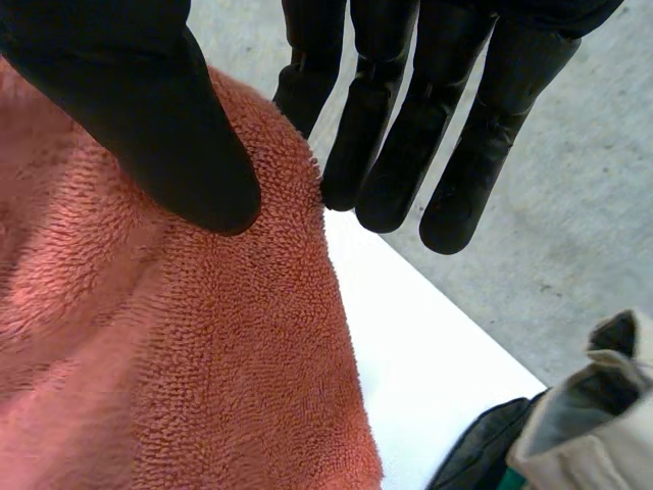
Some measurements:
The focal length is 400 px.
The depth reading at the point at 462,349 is 50.8 cm.
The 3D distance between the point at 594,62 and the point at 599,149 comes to 10.3 cm.
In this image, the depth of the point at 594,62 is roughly 47.6 cm.
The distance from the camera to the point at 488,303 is 58.6 cm.
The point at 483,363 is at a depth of 50.9 cm.
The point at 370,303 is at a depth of 46.8 cm.
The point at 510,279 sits 56.5 cm from the camera.
